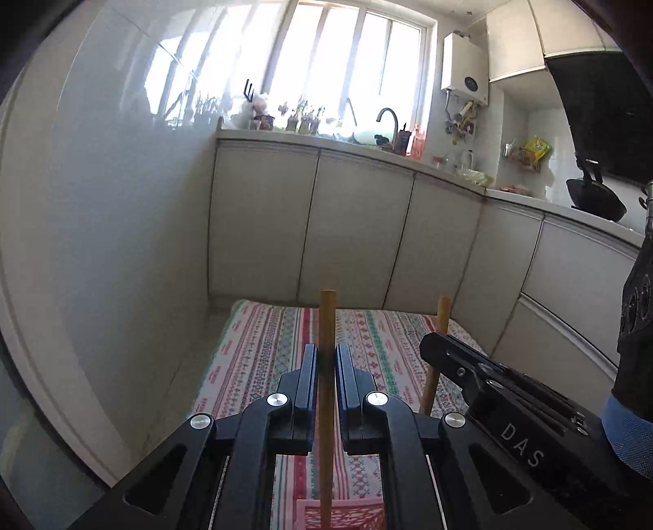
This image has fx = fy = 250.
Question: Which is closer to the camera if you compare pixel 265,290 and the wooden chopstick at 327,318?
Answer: Looks like the wooden chopstick at 327,318.

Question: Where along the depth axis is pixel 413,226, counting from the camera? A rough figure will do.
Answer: Pixel 413,226 sits about 102 centimeters away.

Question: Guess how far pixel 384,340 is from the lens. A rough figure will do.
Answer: Roughly 52 centimeters.

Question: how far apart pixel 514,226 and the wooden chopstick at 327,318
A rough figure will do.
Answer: The distance is about 108 centimeters.

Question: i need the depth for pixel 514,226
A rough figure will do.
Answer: Somewhere near 82 centimeters.

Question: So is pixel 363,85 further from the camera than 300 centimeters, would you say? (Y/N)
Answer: N.

